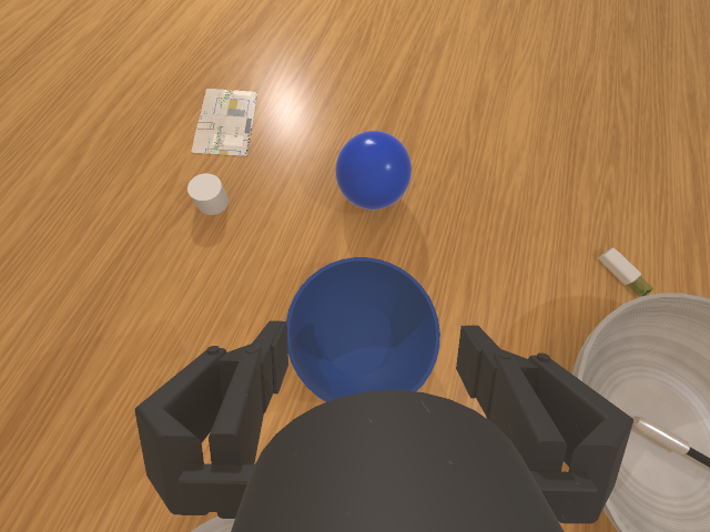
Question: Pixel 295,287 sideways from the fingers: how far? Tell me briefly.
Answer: 6.0 cm to the left, more or less.

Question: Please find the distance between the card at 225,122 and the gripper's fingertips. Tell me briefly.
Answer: Approximately 29.5 cm.

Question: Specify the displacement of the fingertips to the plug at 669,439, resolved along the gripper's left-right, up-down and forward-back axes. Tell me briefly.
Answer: The move is 22.2 cm to the right, 10.8 cm down and 5.7 cm forward.

